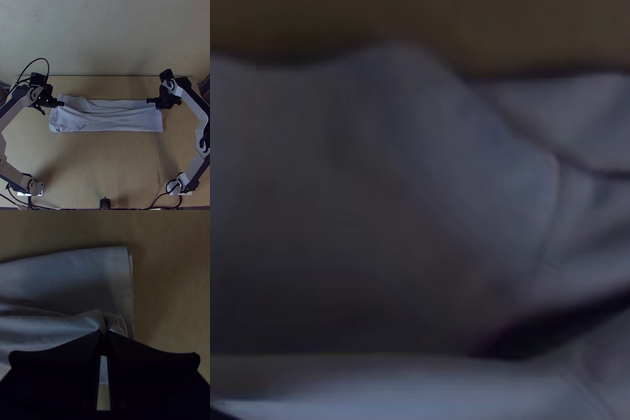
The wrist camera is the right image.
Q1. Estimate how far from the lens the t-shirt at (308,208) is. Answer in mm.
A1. approx. 202 mm

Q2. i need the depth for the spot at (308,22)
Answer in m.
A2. approx. 0.254 m

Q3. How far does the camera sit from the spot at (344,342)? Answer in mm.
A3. approx. 202 mm

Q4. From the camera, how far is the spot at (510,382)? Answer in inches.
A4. approx. 8.4 in

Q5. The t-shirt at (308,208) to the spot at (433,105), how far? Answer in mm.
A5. approx. 69 mm

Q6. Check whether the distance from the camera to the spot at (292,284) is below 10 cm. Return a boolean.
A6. false

